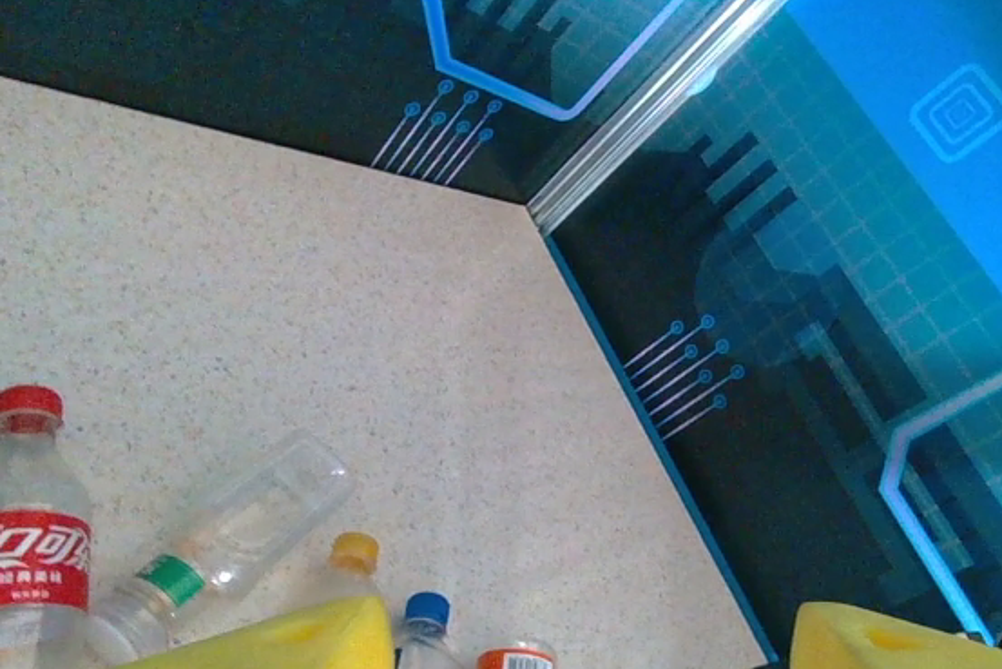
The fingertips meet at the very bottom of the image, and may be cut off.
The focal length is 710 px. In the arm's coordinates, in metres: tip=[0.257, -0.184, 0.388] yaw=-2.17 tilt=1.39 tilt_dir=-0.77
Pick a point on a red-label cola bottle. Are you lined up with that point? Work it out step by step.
Red-label cola bottle: pixel (46, 506)
Where the gripper would land if it went straight down: below the picture
Offset right in the picture ≈ -0.070 m
Offset up in the picture ≈ 0.161 m
Picture right, in the arm's axes = (cos(yaw), sin(yaw)) = (cos(-2.17), sin(-2.17)) = (-0.564, -0.826)
Picture up, in the arm's axes = (-sin(yaw), cos(yaw)) = (0.826, -0.564)
Move = offset right × picture right + offset up × picture up = -0.070 × (-0.564, -0.826) + 0.161 × (0.826, -0.564) = (0.172, -0.033) m
New position = tip + move = (0.257, -0.184) + (0.172, -0.033) = (0.429, -0.217) m
Length of the move = √(0.172² + (-0.033)²) = 0.175 m
Lined up (within 0.02 m)? 0.175 ≥ 0.02, so no
